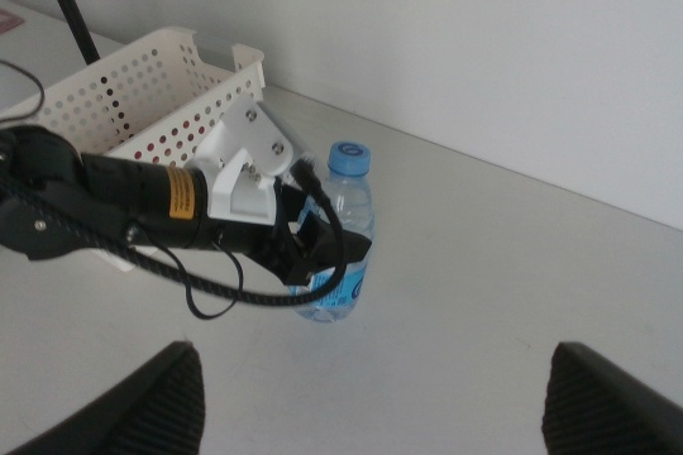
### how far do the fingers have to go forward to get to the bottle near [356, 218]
about 32.0 cm

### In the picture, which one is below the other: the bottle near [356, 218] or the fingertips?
the fingertips

